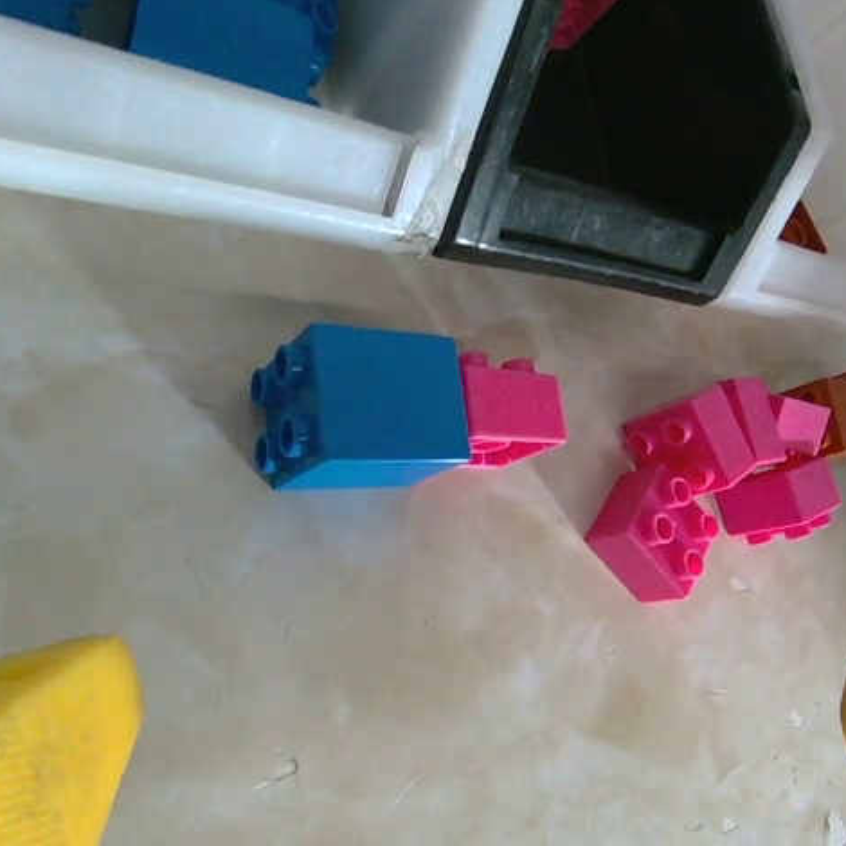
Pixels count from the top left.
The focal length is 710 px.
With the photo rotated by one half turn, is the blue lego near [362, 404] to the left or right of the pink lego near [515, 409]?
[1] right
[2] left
1
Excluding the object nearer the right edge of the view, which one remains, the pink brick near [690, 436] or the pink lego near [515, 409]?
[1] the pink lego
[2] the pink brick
1
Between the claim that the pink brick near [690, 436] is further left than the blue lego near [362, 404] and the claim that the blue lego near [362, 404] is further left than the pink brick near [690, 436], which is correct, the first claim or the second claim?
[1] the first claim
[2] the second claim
2
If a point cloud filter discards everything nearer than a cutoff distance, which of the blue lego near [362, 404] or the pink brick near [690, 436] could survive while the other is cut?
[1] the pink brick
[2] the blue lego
1
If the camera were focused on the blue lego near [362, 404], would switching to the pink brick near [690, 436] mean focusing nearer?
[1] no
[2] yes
1
